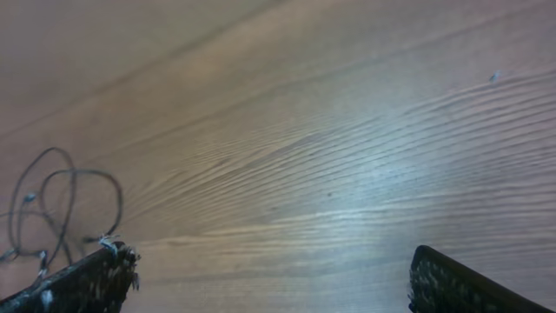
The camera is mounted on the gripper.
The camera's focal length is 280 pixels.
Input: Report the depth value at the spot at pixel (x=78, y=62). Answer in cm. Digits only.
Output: 58
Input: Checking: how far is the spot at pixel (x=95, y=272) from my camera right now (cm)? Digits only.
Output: 7
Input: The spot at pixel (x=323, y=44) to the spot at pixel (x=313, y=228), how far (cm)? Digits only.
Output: 29
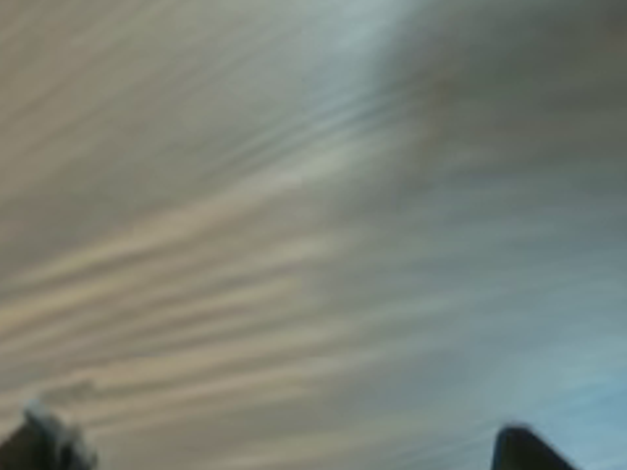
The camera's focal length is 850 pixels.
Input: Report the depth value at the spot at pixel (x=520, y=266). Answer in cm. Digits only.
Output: 19
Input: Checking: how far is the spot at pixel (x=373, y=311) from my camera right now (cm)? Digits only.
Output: 20
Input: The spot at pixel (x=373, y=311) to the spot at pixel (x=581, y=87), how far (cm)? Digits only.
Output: 7
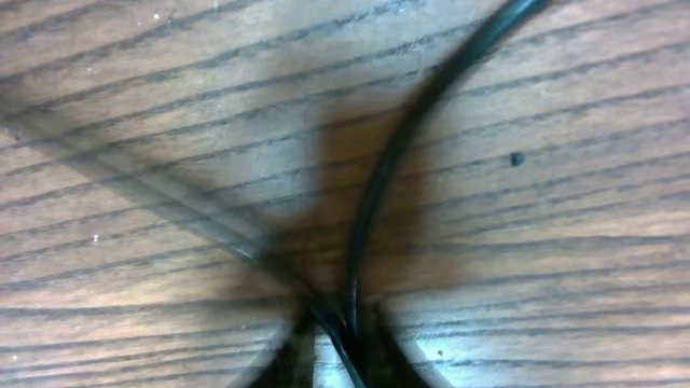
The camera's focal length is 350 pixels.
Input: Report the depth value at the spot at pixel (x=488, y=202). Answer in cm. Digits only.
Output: 9
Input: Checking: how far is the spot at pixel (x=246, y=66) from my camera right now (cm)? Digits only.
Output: 8
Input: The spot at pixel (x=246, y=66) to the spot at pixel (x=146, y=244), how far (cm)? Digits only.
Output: 5
